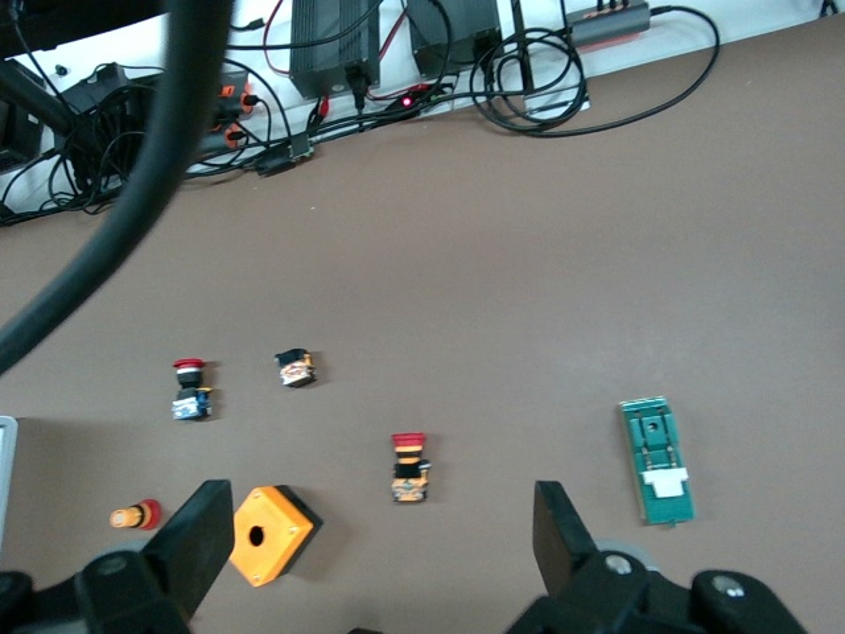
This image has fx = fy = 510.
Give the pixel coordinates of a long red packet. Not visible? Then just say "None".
None

